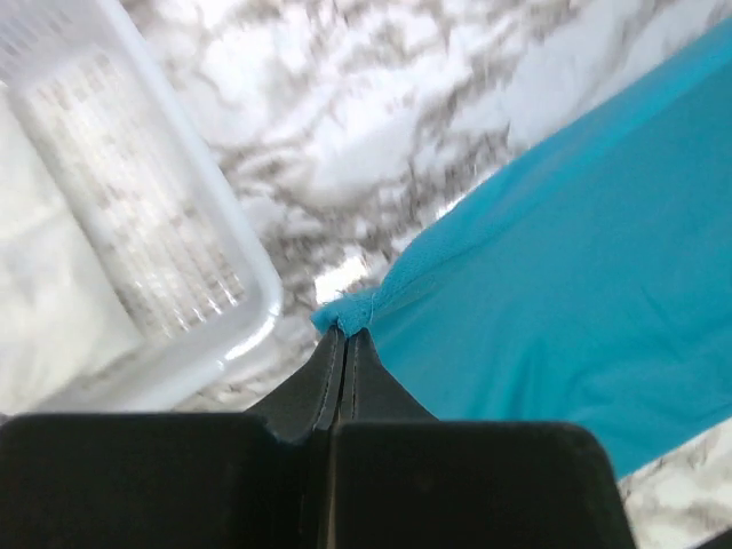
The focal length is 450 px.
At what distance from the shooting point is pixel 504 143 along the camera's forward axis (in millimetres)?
409

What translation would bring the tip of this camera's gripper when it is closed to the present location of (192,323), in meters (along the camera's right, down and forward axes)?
(-0.153, 0.020, 0.254)

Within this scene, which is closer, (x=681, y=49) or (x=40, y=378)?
(x=40, y=378)

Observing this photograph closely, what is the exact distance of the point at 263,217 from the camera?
16.01 inches

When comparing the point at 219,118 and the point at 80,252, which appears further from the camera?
the point at 219,118

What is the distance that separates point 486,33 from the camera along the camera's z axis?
1.346 ft

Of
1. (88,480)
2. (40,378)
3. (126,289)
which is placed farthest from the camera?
(126,289)

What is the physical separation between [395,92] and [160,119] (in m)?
0.22

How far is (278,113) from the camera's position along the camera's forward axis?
1.339 ft

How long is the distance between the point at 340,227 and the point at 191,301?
0.493 ft

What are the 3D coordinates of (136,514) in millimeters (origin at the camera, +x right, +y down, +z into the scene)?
(-16, 16, 30)

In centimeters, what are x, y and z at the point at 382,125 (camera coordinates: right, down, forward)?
(1.2, -14.1, 40.8)

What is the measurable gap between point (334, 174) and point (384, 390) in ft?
1.11

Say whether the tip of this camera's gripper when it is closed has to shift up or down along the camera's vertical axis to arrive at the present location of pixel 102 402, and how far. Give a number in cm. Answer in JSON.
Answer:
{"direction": "down", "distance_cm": 9.2}

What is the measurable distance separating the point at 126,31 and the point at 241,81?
11.7 cm

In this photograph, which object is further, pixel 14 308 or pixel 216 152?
pixel 216 152

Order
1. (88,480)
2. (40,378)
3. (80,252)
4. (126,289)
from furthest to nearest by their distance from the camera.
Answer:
(126,289) > (80,252) > (40,378) > (88,480)

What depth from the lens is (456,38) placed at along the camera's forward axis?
410 mm

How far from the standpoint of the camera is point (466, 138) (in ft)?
1.34

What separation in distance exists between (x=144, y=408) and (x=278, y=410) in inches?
15.16

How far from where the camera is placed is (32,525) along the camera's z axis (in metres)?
0.03

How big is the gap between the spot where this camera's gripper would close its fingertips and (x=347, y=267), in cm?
25.9

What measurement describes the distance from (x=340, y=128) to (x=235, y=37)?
0.13 m

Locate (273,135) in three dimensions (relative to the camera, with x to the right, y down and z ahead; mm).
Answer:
(-87, -132, 408)

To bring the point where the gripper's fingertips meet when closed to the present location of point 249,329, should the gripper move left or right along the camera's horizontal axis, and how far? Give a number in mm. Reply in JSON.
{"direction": "left", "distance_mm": 101}

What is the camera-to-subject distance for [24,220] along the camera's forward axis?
0.35m

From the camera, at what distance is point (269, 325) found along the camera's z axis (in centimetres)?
40.5
